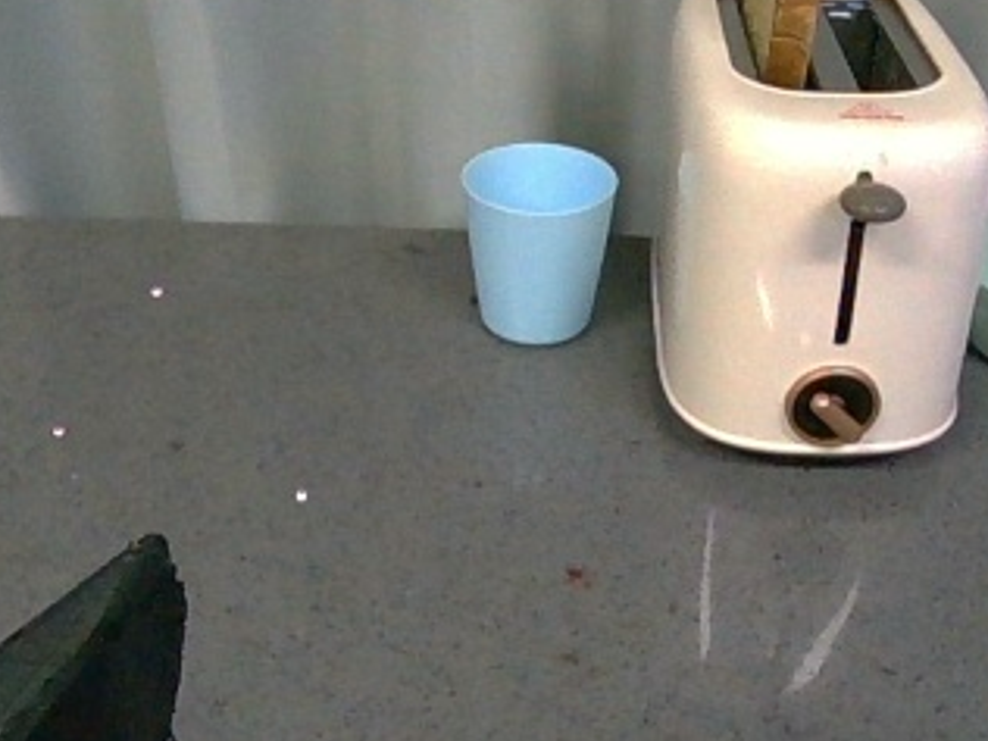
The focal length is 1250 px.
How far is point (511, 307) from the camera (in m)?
0.625
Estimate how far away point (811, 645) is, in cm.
46.8
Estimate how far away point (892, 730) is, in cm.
43.6
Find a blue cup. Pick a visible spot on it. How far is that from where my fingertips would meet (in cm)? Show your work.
Where the fingertips would meet: at (689, 584), depth ~ 10.2 cm
Blue cup: at (542, 195), depth ~ 65.1 cm
Ahead = object depth - fingertip depth = 65.1 - 10.2 = 54.9 cm
Right of the fingertips ~ -2.9 cm
Down from the fingertips ~ -8.7 cm
Total distance = sqrt(ahead**2 + right**2 + down**2) = sqrt(54.9**2 + (-2.9)**2 + (-8.7)**2) = 55.7 cm
